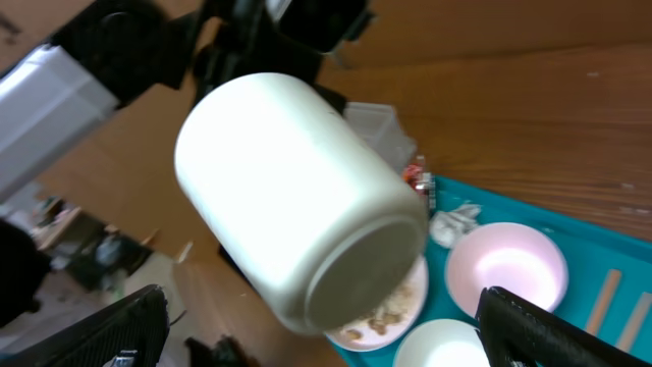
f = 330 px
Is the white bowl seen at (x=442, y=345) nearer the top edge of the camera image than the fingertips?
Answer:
no
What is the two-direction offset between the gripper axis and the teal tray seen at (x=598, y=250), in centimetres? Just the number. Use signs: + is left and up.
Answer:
(-30.0, -14.5)
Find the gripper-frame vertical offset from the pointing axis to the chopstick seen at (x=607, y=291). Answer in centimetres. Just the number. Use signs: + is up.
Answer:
-16.6
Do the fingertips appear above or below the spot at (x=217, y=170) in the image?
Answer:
below
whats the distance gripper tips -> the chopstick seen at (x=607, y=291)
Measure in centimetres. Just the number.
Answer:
38.0
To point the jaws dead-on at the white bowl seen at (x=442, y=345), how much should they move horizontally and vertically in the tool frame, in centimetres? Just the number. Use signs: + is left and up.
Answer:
(-13.3, -24.8)
